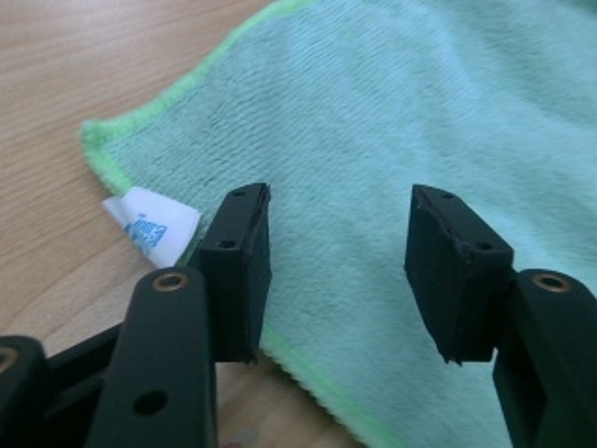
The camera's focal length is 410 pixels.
Question: If this photo were cut into a left photo and a right photo, which one, right or left, would the green cloth near <523, 103> mostly fit into?
Answer: right

Question: Which side, left or right, should the arm veer to avoid clipping the green cloth near <523, 103>?
Answer: left

